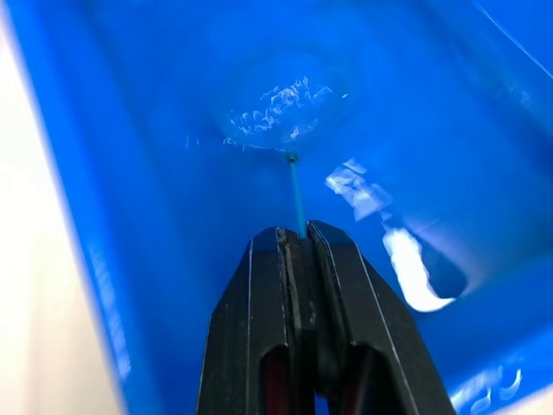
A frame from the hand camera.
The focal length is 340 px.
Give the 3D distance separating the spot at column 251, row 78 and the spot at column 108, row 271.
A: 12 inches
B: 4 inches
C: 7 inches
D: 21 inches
B
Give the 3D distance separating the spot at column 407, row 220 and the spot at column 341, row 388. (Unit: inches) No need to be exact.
3 inches
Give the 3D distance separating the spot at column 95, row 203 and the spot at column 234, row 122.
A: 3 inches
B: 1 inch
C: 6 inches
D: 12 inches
A
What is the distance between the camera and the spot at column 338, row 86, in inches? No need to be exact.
6 inches
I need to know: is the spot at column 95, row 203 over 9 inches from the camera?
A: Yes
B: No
B
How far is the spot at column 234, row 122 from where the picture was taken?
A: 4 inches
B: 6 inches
B
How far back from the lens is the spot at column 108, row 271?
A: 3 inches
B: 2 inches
A
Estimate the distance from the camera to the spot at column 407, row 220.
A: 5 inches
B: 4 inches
A
